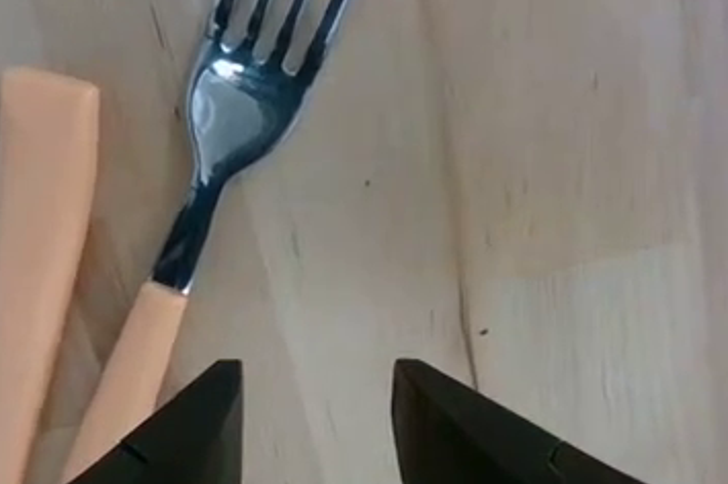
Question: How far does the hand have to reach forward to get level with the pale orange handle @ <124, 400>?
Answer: 36 mm.

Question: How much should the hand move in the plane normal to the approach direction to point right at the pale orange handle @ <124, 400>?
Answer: 44 mm left; 22 mm down.

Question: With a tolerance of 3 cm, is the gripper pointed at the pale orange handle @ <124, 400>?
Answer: No.

